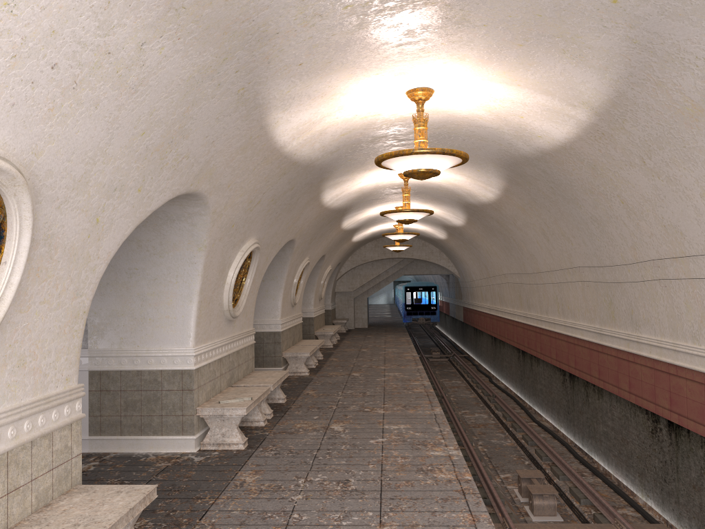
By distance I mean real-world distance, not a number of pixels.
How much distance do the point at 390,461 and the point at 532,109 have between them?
4.10 meters

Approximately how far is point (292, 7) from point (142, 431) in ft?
17.5

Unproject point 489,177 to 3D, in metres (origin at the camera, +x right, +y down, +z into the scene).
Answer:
(2.29, -1.45, 10.18)

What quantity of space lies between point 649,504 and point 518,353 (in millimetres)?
7945

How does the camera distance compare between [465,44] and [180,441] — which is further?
[180,441]

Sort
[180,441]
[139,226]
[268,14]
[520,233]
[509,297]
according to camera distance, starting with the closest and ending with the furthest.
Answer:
1. [268,14]
2. [139,226]
3. [180,441]
4. [520,233]
5. [509,297]

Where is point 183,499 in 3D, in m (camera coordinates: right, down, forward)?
(-1.55, 2.16, 5.60)

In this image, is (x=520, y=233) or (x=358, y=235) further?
(x=358, y=235)

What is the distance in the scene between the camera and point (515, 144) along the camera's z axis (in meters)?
7.91

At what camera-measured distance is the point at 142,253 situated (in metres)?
7.04

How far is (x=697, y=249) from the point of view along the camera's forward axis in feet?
19.7

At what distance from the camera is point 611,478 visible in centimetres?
914

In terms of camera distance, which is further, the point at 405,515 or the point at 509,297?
the point at 509,297

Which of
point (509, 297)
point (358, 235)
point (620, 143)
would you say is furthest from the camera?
point (358, 235)

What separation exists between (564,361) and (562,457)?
181 cm

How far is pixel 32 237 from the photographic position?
3.54m

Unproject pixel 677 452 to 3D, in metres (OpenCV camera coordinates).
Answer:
(3.82, 2.20, 7.17)

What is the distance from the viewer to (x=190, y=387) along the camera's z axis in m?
7.27

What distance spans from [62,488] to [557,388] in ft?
33.1

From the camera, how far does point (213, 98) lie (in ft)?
15.3

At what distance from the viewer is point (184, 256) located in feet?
23.1

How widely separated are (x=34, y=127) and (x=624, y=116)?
15.7 ft

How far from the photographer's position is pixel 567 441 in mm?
11353
